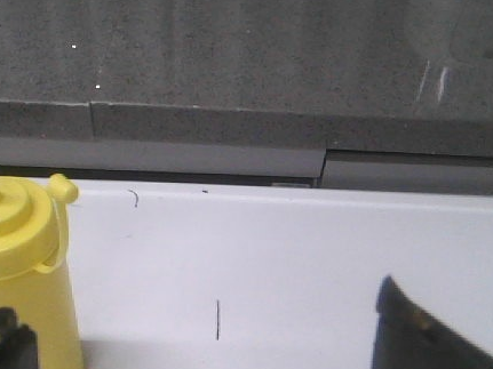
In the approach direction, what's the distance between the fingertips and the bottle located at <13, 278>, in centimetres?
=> The bottle located at <13, 278>: 15.3 cm.
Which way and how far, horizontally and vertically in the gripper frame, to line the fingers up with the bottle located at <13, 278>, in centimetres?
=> It's 9.3 cm left and 7.1 cm down.
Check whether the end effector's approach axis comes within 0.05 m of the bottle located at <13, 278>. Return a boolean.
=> false
